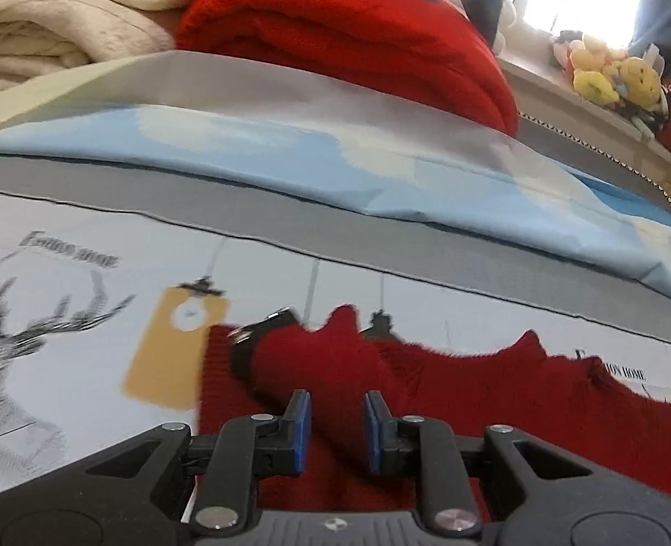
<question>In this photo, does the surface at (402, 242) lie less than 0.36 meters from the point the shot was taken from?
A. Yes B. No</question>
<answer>B</answer>
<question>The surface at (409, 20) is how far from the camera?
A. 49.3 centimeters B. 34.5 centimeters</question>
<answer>A</answer>
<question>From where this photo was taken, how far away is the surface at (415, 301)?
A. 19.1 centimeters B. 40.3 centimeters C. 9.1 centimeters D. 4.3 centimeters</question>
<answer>B</answer>
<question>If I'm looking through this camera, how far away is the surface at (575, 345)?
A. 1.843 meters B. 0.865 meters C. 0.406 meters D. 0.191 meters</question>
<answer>C</answer>
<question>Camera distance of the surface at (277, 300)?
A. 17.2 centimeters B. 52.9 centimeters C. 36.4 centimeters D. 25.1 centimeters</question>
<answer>C</answer>
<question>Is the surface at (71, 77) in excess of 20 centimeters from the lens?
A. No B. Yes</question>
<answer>B</answer>
